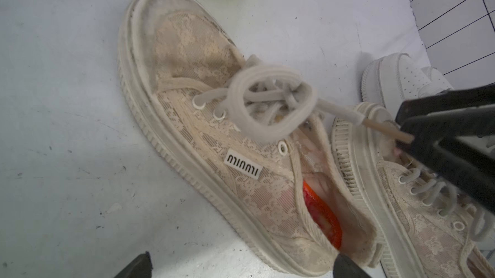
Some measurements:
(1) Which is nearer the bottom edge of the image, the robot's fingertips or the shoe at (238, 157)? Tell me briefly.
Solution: The robot's fingertips are nearer the bottom of the image than the shoe at (238, 157).
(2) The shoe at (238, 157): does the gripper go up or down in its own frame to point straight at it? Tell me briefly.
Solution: Move the gripper up.
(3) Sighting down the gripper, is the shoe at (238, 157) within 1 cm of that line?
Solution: Nope.
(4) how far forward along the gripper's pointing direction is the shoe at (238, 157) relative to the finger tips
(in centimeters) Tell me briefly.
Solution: 5.5 cm forward.
